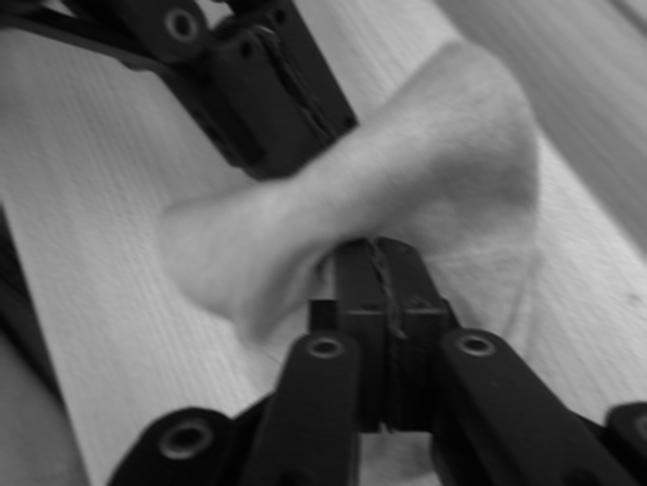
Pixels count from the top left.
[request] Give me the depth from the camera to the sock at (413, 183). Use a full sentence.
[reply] In camera coordinates, the sock at (413, 183) has a depth of 8.1 centimetres.
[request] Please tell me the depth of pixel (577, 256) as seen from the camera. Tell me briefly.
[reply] From the lens, pixel (577, 256) is about 12.1 centimetres away.
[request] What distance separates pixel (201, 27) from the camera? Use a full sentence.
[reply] From the viewpoint of this photo, pixel (201, 27) is 7.1 centimetres away.
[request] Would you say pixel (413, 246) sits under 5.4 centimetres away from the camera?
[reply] No.
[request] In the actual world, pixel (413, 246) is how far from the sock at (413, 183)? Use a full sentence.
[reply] The Euclidean distance from pixel (413, 246) to the sock at (413, 183) measures 1.3 centimetres.
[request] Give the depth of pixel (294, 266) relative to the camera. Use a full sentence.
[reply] From the viewpoint of this photo, pixel (294, 266) is 9.8 centimetres away.
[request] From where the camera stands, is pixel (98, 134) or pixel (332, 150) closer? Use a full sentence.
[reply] Between pixel (98, 134) and pixel (332, 150), the lens is nearest to pixel (332, 150).
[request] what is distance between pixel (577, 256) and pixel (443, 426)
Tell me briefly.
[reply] The Euclidean distance from pixel (577, 256) to pixel (443, 426) measures 8.3 centimetres.
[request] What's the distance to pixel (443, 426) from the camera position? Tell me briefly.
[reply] In camera coordinates, pixel (443, 426) has a depth of 6.2 centimetres.
